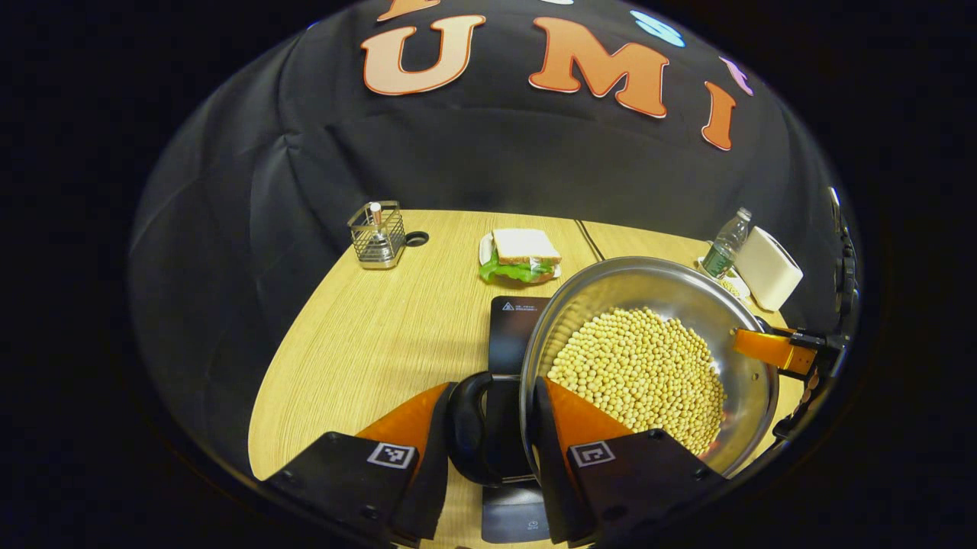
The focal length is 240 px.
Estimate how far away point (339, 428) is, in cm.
18.1
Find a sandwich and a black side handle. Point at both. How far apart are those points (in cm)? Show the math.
Sandwich: at (527, 258), depth ≈ 38.6 cm
Black side handle: at (466, 418), depth ≈ 10.2 cm
Offset across the image ≈ 13.6 cm
Depth offset = 38.6 - 10.2 = 28.4 cm
Total distance = √(offset across the image² + depth offset²) = √(13.6² + 28.4²) = 31.5 cm
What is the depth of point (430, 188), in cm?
58.1
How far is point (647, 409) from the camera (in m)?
0.145
